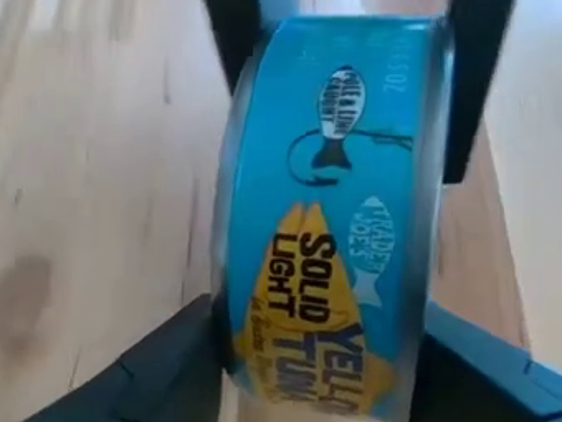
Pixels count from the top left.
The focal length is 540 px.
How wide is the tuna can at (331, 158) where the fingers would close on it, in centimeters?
3.4 cm
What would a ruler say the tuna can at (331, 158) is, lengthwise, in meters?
0.067 m
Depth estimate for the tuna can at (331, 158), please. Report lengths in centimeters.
8.2 cm
